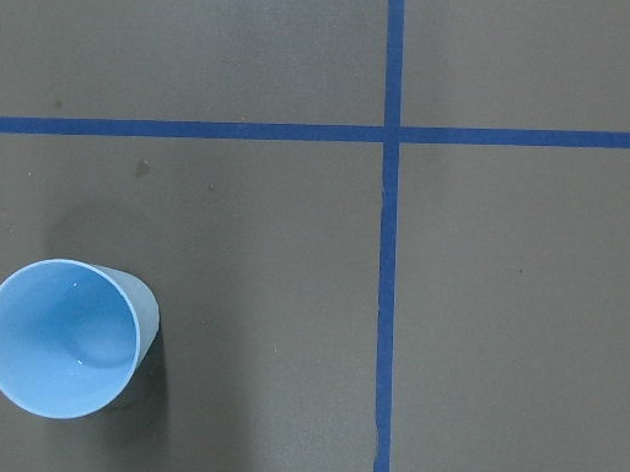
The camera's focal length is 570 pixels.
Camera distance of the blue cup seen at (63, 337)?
33.6 centimetres.
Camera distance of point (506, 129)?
35.8 centimetres.
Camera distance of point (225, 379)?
35.2 centimetres.
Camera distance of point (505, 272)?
35.9 centimetres.
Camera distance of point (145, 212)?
35.0 centimetres.
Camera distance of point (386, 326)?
35.6 centimetres.
